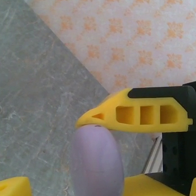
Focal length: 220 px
Question: distance from pixel (36, 108) to the round mauve charging case at pixel (96, 172)? Report lengths in m.
Answer: Around 0.451 meters, point to point.

Question: Let me know the depth of pixel (92, 143). Report lengths in m.
Answer: About 0.106 meters.

Question: Looking at this photo, is pixel (187, 157) or the round mauve charging case at pixel (96, 172) farther from where the picture was taken?
Answer: Pixel (187, 157) lies farther out.

